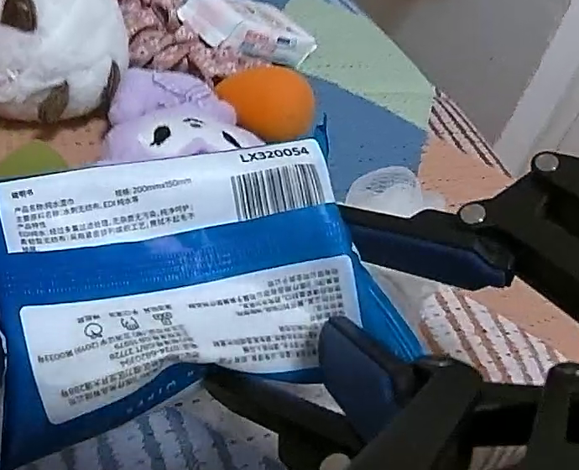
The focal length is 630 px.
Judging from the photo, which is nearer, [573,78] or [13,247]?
[13,247]

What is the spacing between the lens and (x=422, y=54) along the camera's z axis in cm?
102.1

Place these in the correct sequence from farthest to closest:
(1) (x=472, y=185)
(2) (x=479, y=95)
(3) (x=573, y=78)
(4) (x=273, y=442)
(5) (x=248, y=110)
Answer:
(2) (x=479, y=95) > (3) (x=573, y=78) > (1) (x=472, y=185) > (5) (x=248, y=110) > (4) (x=273, y=442)

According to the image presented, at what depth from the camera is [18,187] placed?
0.147m

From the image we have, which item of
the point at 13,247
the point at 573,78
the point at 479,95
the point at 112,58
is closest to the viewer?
the point at 13,247

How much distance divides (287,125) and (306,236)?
144mm

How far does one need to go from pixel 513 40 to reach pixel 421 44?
212 mm

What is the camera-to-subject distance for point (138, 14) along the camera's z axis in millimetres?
318

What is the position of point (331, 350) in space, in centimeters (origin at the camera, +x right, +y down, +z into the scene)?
(1.0, 2.6, 13.9)

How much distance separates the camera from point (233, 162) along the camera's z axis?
16.6 cm

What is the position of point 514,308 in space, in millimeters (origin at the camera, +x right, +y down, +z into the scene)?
(113, 37, 295)

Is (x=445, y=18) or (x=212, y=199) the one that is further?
(x=445, y=18)

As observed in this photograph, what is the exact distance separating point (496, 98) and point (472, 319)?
696mm

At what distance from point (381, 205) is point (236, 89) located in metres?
0.106

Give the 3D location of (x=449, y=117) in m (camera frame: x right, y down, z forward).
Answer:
(0.108, -0.075, 0.403)

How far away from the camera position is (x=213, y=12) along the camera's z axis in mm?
330

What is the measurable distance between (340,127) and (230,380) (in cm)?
22.7

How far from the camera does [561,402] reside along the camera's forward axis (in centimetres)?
8.8

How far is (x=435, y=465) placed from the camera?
76 millimetres

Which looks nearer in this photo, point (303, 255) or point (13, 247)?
point (13, 247)

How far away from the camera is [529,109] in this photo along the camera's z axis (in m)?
0.871

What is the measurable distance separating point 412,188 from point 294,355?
0.369ft

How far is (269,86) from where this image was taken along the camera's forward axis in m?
0.298
